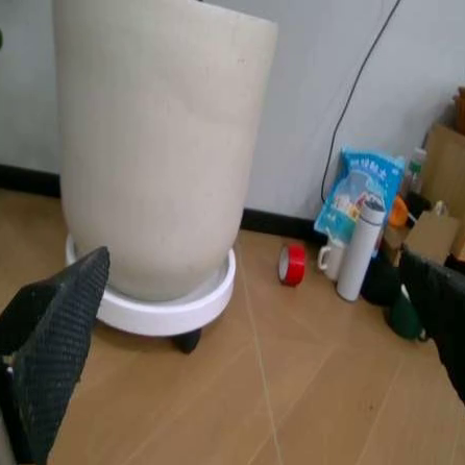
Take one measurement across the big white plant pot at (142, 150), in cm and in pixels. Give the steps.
Real size ~ 33.8 cm
Edge pixels: (62, 150), (252, 150)
Apparent size = 252 - 62 = 190 px
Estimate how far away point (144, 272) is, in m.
0.606
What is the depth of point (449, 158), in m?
1.004
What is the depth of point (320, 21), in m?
0.978
